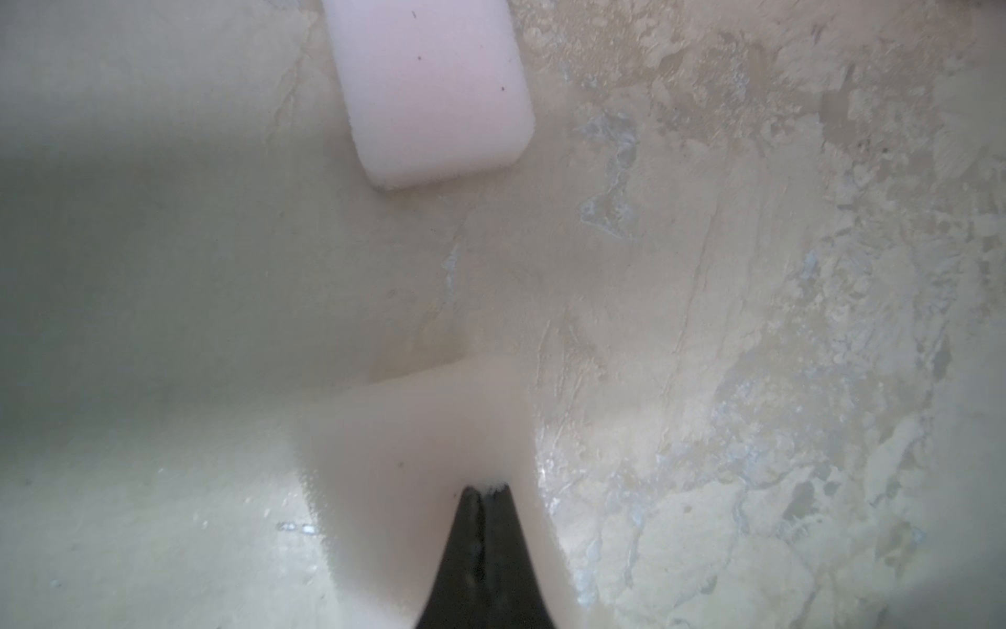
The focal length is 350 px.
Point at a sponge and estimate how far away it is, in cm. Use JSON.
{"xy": [427, 57], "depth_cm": 12.5}
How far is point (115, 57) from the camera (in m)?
0.13
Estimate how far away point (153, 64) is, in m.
0.13
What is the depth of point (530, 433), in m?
0.16
